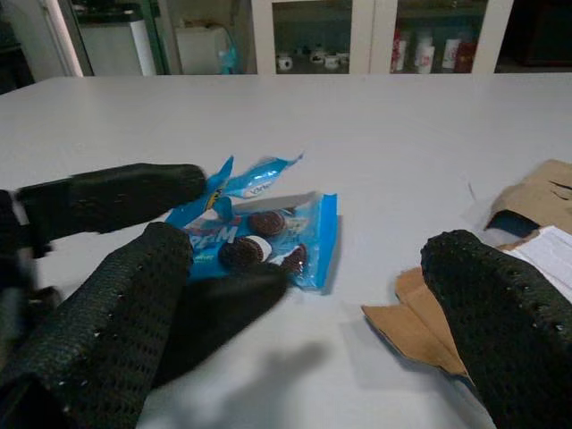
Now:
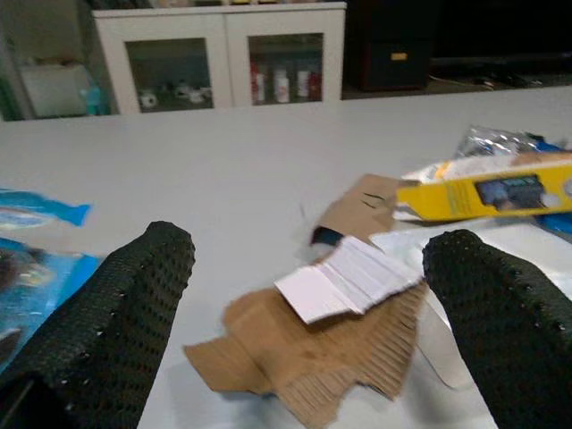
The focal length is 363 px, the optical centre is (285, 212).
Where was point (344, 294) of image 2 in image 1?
hidden
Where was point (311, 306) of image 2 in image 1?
hidden
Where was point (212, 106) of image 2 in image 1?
[348, 73]
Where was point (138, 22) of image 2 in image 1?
out of view
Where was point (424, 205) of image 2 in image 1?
out of view
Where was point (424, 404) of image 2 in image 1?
out of view
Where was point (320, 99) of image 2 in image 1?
[470, 72]
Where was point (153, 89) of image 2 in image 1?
[289, 53]
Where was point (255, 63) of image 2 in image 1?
[399, 28]
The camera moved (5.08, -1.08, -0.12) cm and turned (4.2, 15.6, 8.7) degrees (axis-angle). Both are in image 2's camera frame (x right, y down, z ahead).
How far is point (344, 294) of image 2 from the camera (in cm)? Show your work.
In image 1: hidden, so can't triangulate
Estimated depth ≈ 21.2 cm
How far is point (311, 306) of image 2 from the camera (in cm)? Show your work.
In image 1: hidden, so can't triangulate
Estimated depth ≈ 20.3 cm
